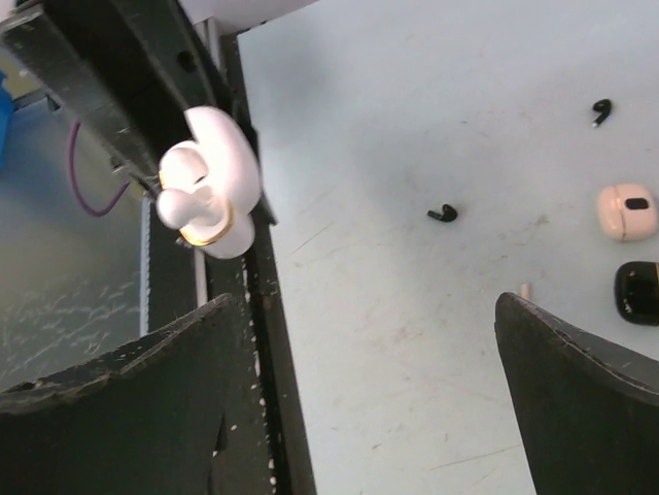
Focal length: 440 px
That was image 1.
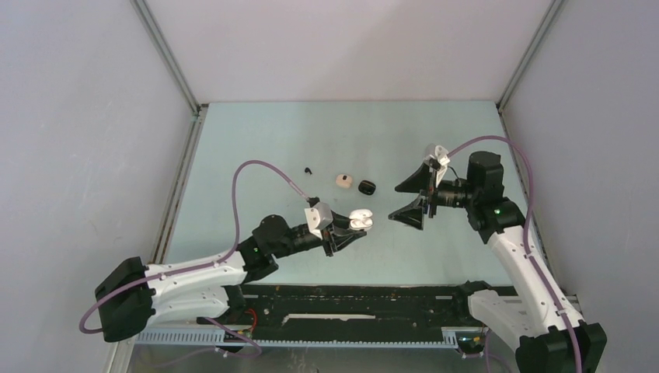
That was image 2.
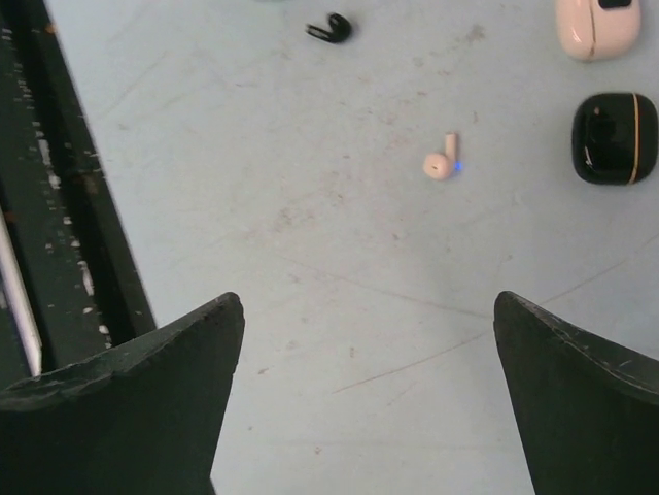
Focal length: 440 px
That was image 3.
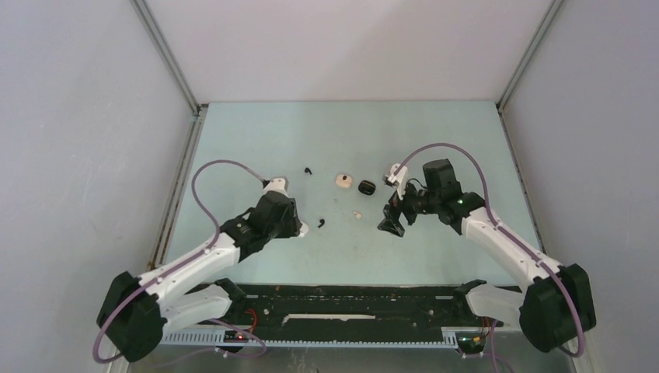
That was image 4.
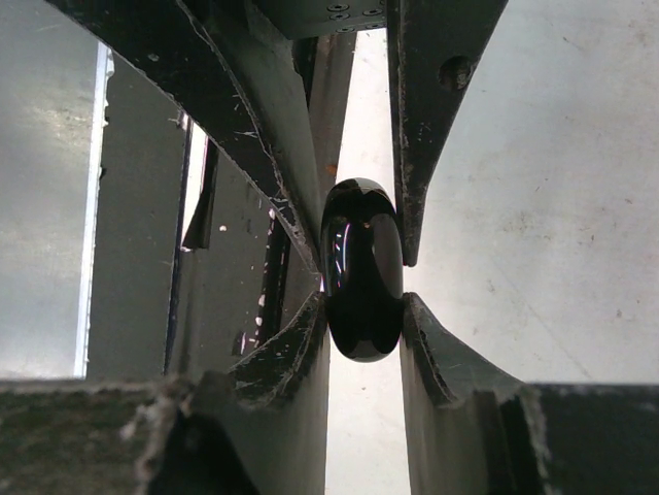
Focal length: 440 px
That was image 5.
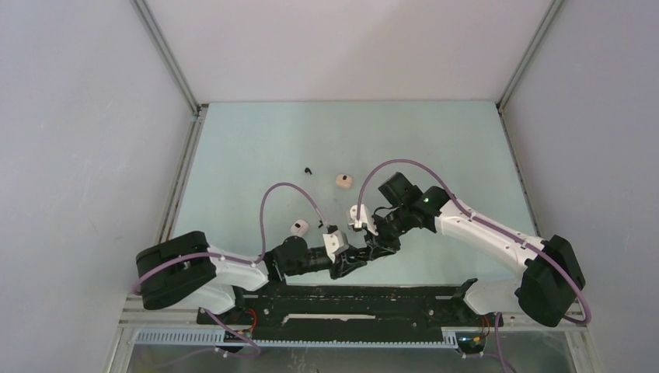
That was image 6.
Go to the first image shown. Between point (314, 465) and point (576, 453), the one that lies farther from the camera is point (314, 465).
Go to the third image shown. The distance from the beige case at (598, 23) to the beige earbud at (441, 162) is 11.7 cm.
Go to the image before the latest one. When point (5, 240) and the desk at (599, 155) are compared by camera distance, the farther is point (5, 240).
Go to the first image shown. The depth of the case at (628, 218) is 35.3 cm.
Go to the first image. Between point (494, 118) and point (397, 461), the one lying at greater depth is point (494, 118).
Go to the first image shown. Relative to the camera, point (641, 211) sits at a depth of 35.2 cm.
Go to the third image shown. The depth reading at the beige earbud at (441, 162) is 25.7 cm.
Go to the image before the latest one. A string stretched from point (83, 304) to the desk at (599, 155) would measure 32.9 cm.
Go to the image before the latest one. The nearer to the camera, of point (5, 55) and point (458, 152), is point (458, 152).
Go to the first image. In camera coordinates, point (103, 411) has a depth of 7.6 cm.
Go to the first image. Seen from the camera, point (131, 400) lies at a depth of 8.5 cm.
